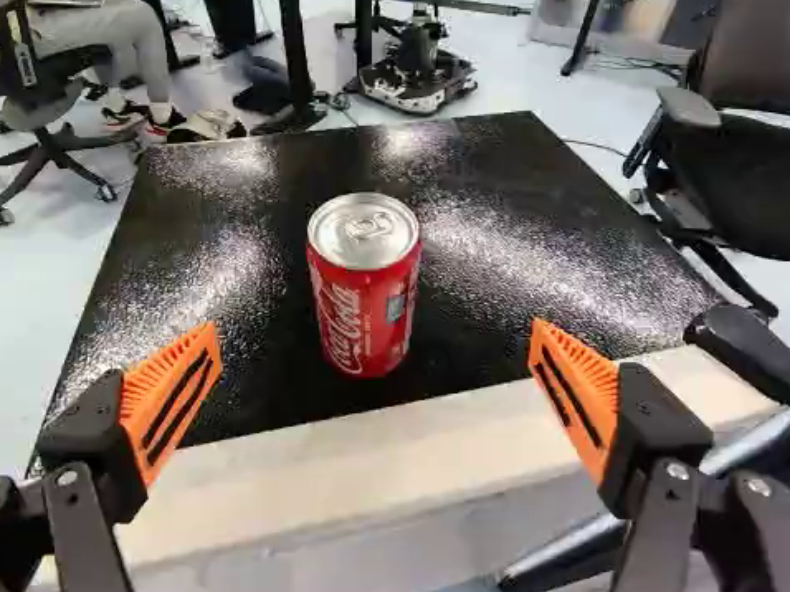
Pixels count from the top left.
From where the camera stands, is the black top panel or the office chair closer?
black top panel
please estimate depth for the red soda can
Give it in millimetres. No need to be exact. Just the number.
191
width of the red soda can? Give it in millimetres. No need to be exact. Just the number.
53
